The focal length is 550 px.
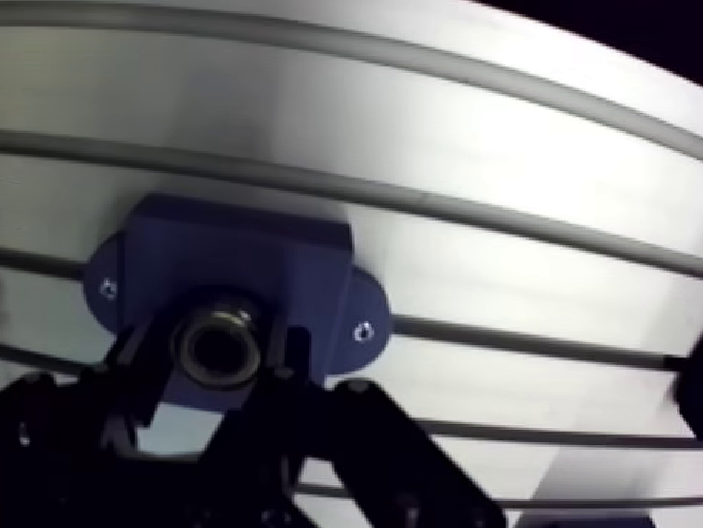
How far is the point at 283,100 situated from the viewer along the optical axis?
0.176 m

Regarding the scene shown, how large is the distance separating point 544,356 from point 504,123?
103mm

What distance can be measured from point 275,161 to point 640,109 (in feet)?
0.454

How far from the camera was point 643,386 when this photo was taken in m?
0.236

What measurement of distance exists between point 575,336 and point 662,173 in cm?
7.8

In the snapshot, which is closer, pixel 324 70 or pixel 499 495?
pixel 324 70

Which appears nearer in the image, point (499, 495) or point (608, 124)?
point (608, 124)

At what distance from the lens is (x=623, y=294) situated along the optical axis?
21.4cm

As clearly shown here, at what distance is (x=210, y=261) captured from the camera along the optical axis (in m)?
0.174

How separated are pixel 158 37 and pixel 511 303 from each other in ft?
0.539

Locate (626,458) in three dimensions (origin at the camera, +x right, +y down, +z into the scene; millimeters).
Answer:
(152, 104, 257)

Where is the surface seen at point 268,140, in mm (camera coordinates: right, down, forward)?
(-28, -42, 182)

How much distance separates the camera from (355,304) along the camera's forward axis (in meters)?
0.199

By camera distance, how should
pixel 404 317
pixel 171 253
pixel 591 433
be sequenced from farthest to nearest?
pixel 591 433 > pixel 404 317 > pixel 171 253

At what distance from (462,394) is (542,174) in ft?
0.328

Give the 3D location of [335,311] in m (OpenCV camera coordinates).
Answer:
(-0.005, 0.016, 0.182)

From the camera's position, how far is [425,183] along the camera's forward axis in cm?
19.1

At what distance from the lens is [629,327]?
0.220 m

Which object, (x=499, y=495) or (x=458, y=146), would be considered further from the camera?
(x=499, y=495)

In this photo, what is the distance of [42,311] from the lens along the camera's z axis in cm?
20.4

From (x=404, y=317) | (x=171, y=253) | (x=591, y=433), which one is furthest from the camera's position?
(x=591, y=433)

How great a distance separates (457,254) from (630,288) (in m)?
0.082

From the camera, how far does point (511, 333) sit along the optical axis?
0.227 metres
